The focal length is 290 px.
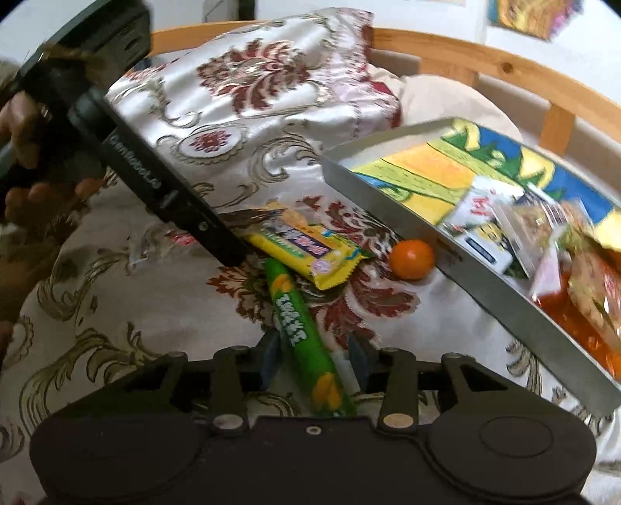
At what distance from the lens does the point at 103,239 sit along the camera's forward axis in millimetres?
191

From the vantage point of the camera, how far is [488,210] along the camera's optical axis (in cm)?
23.5

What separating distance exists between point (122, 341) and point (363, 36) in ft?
2.100

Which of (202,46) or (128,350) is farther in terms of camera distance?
(202,46)

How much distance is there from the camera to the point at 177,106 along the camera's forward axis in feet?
1.057

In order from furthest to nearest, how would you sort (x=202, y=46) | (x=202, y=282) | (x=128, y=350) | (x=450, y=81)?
1. (x=450, y=81)
2. (x=202, y=46)
3. (x=202, y=282)
4. (x=128, y=350)

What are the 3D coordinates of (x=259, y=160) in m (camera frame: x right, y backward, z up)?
(-0.060, -0.306, 0.121)

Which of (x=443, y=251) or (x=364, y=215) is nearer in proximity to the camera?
(x=443, y=251)

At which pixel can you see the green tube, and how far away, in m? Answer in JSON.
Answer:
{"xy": [300, 322], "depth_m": 0.156}

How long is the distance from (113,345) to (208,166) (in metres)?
0.212

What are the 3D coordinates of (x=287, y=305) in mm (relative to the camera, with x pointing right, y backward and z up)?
(-15, -167, -21)

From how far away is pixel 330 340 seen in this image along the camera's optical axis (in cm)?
16.9

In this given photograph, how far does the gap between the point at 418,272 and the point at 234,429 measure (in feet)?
0.556

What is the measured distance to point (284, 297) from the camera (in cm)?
17.1

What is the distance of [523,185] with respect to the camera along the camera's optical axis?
273mm

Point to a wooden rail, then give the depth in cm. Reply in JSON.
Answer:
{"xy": [505, 66], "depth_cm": 29.6}

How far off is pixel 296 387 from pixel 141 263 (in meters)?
0.138

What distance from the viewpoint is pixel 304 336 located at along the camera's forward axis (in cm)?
14.9

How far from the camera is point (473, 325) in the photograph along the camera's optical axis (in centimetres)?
16.5
